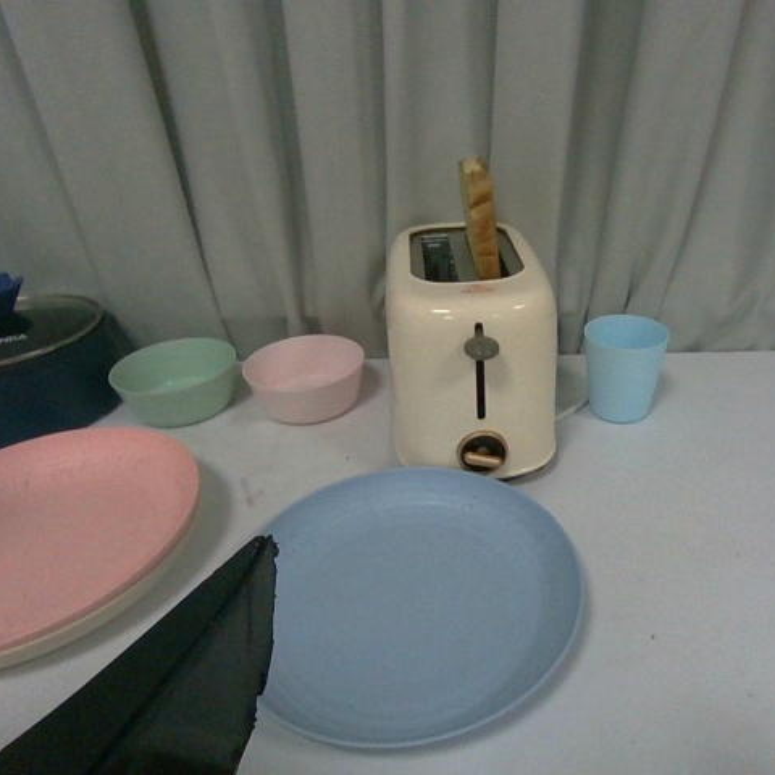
Depth-wise, the pink plate at (x=63, y=523) or the blue plate at (x=430, y=606): which comes first? Tell me briefly. The blue plate is the nearer one.
Quick check: width of the cream toaster? Tell me briefly. 126 millimeters or so.
Work out how far the cream toaster at (x=472, y=343) is from the blue plate at (x=430, y=606). Tell me briefly. I get 177 millimeters.
Let me know the depth of the cream toaster. Tell me briefly. Maybe 444 millimeters.
